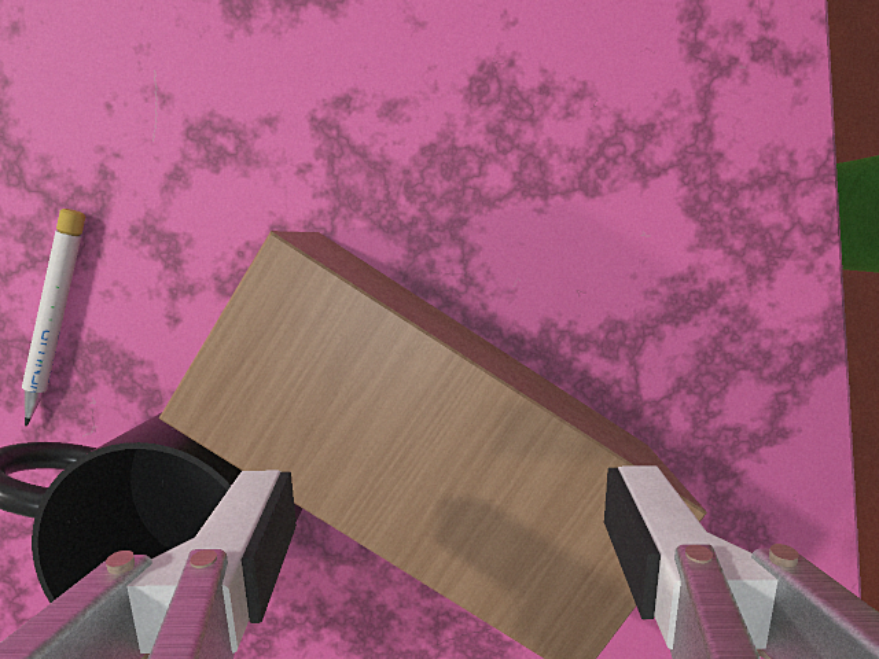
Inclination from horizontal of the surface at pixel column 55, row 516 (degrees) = 90
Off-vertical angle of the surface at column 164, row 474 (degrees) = 90
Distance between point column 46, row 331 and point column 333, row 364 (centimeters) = 13.4
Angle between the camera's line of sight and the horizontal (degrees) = 82
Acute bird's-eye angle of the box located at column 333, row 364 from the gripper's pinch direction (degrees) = 34
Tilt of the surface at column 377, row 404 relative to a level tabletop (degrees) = 0
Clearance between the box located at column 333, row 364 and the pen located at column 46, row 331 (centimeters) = 6.8
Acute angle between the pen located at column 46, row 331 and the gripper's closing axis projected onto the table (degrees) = 72
